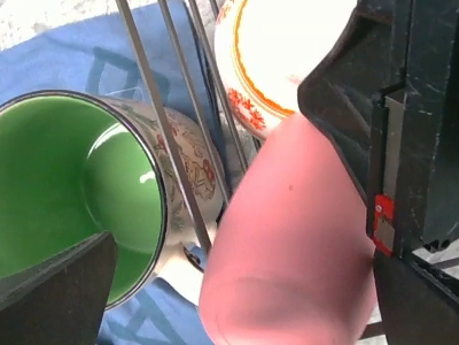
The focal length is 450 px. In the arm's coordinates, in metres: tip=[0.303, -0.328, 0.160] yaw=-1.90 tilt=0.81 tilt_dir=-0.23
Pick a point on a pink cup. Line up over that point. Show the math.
Pink cup: at (288, 293)
Going straight down, the gripper lands at: (242, 246)
Error right in the picture ≈ 0.016 m
Error up in the picture ≈ -0.013 m
Picture right, in the arm's axes = (cos(yaw), sin(yaw)) = (cos(-1.90), sin(-1.90)) = (-0.323, -0.946)
Picture up, in the arm's axes = (-sin(yaw), cos(yaw)) = (0.946, -0.323)
Move = error right × picture right + error up × picture up = 0.016 × (-0.323, -0.946) + (-0.013) × (0.946, -0.323) = (-0.017, -0.011) m
Goal = tip + move = (0.303, -0.328) + (-0.017, -0.011) = (0.286, -0.339) m
Length of the move = √((-0.017)² + (-0.011)²) = 0.02025 m
Already lined up (within 0.02 m)? 0.02025 ≥ 0.02, so no
